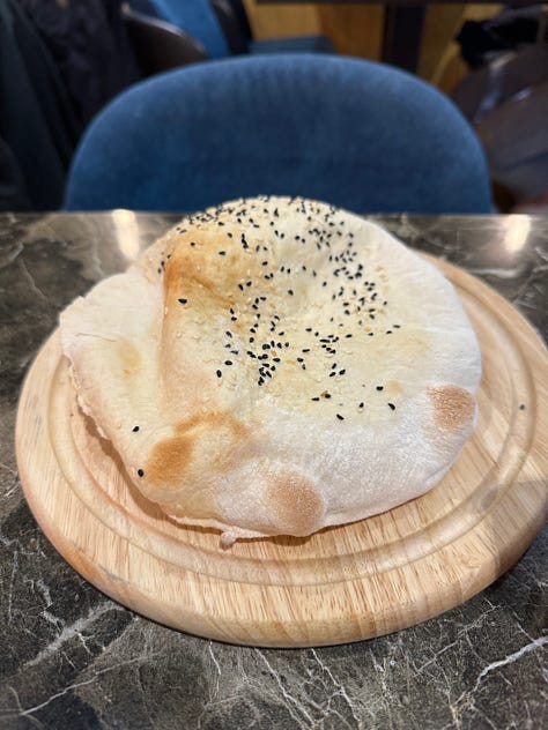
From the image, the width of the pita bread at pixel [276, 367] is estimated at 20 centimeters.
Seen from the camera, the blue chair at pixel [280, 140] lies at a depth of 85 centimeters.
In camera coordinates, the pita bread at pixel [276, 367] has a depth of 51 centimeters.
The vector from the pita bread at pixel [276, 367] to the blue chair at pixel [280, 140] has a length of 41 centimeters.
